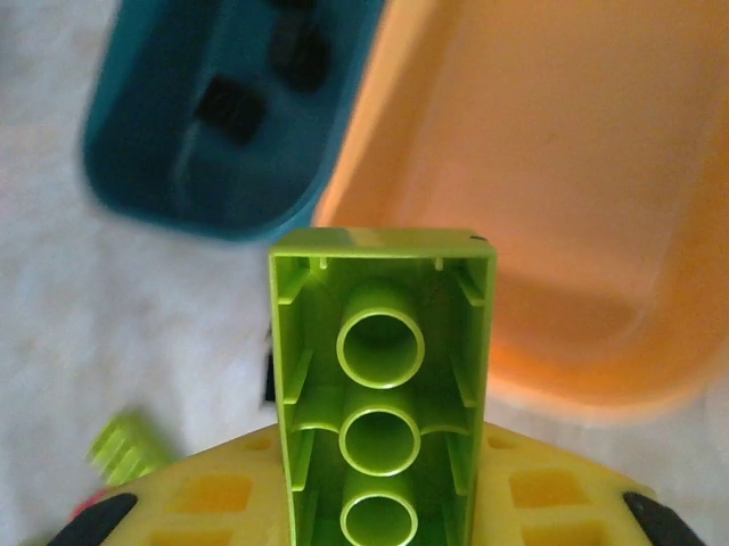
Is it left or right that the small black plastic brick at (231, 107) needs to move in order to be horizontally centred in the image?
Right.
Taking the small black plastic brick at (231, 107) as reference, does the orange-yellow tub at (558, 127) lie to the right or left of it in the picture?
Right.
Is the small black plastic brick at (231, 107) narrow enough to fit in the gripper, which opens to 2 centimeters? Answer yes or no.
No.
